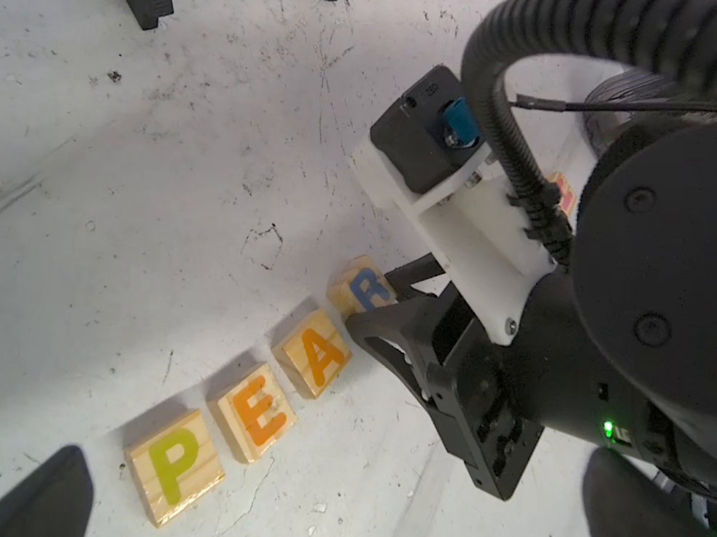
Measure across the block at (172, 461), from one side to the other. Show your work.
Actual size ≈ 3.0 cm
Edge pixels: (156, 434), (196, 500)
Size in the image = sqrt((196 - 156)^2 + (500 - 434)^2) = 77 px
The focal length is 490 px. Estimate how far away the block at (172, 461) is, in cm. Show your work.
Depth = focal length * actual size / size in the image = 490 * 3.0 / 77 = 19.1 cm
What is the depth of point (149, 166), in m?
0.242
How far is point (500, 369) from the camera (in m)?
0.193
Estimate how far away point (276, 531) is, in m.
0.224
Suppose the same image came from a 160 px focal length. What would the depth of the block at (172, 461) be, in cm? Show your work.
Depth = focal length * actual size / size in the image = 160 * 3.0 / 77 = 6.2 cm
